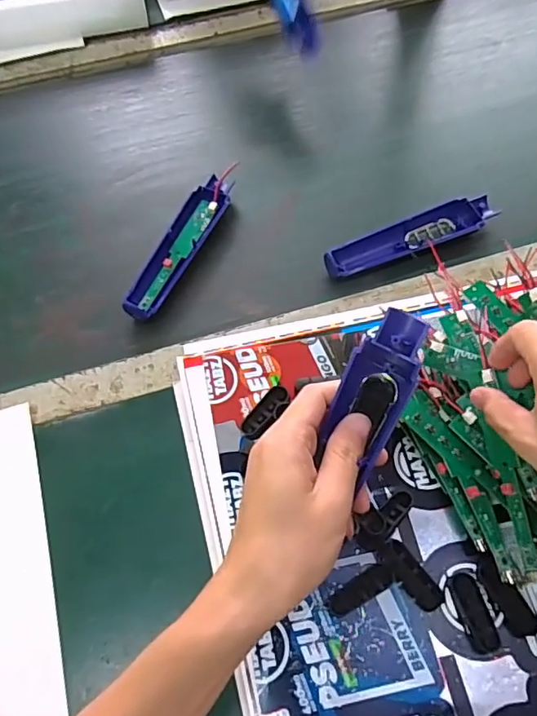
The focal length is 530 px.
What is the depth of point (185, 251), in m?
0.49
